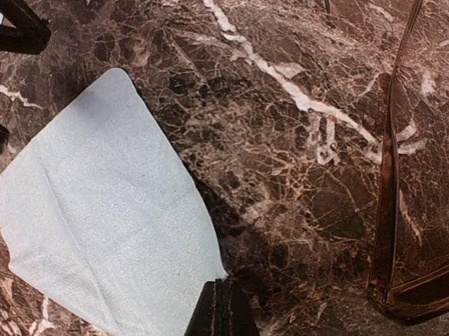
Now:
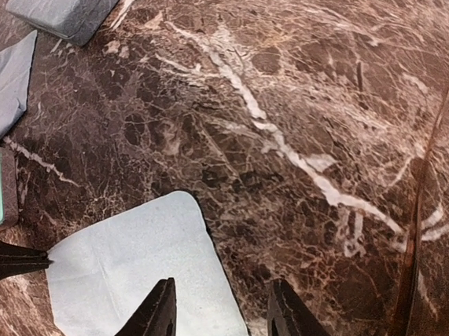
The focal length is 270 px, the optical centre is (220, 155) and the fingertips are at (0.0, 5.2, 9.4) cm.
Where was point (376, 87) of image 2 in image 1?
[343, 11]
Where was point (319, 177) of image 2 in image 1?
[288, 83]
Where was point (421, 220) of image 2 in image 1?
[394, 132]
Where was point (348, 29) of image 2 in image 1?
out of view
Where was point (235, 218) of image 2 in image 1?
[201, 123]
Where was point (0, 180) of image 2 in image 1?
out of view
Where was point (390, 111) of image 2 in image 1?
[357, 32]
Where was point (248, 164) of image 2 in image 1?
[216, 71]
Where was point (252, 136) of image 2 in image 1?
[222, 46]
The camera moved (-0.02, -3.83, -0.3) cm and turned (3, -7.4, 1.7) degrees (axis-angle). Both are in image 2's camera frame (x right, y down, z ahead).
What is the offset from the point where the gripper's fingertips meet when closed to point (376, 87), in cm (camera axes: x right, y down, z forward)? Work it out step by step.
In image 1: (343, 11)
Lens distortion: too large to triangulate
Depth ≈ 11.7 cm
Right of the camera ≈ 7.8 cm
Down from the camera ≈ -3.4 cm
Offset = (right, down, depth) − fingertips = (7.8, -3.4, 11.7) − (0.0, 5.2, 9.4) = (7.8, -8.6, 2.3) cm
Between the fingers? no
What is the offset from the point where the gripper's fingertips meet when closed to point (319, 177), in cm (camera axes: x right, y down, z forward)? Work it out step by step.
In image 1: (288, 83)
Lens distortion: small
Without the rotation = (288, 83) rotated by (-3, 7.4, -1.7) degrees = (323, 93)
Shift in y = 93 − 177 = -84 px
Pixels from centre = 93 − 155 = -62 px
Depth = (focal length × move down − pixels from centre × move ahead) / shift = (270 × (-3.83) − (-62) × (-0.3)) / (-84) = (-1034.1 − 18.6) / (-84) = -1052.7 / (-84) = 12.5 cm
Right of the camera ≈ 4.8 cm
Down from the camera ≈ 1.1 cm
Offset = (right, down, depth) − fingertips = (4.8, 1.1, 12.5) − (0.0, 5.2, 9.4) = (4.8, -4.1, 3.1) cm
Between the fingers? no
